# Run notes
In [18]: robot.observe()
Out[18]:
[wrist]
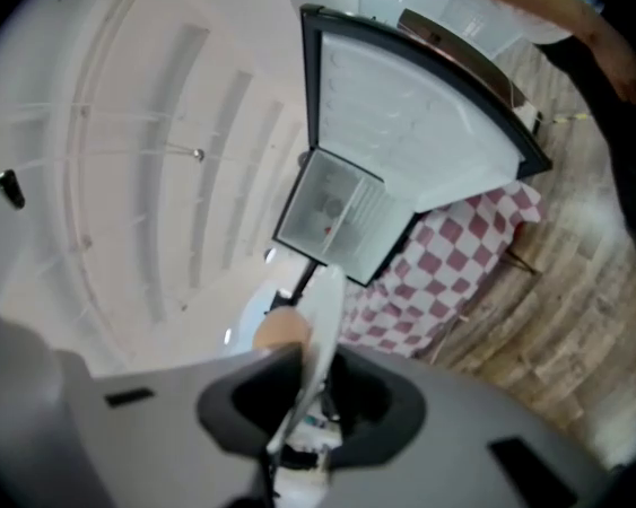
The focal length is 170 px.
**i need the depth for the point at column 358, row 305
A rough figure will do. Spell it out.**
Seventy-four centimetres

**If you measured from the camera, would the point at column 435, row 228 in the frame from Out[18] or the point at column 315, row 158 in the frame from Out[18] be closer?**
The point at column 435, row 228 in the frame from Out[18]

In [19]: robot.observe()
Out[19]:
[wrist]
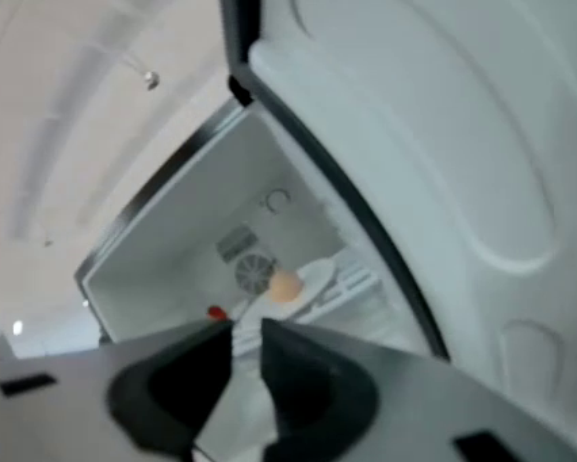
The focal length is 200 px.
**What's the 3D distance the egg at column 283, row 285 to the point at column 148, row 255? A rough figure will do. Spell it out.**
Twenty-three centimetres

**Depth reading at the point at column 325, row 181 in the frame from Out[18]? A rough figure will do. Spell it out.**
Seventy-five centimetres

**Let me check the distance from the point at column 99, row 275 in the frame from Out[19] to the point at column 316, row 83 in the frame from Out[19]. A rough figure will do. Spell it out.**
Thirty-five centimetres

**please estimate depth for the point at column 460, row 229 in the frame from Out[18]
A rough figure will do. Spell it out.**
Forty-five centimetres

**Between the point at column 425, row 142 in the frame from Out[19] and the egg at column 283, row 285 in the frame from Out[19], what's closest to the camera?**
The point at column 425, row 142 in the frame from Out[19]

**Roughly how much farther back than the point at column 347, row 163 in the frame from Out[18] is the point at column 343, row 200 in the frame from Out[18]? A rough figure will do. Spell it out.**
Twenty-four centimetres

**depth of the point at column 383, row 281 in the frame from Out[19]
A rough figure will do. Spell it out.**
Nineteen centimetres

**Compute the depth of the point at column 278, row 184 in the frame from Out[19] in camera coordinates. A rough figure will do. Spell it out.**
Thirty-seven centimetres

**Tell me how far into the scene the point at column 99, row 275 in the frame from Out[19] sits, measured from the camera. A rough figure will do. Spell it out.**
Twenty-two centimetres

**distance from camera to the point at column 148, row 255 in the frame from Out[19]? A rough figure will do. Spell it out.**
Twenty-eight centimetres

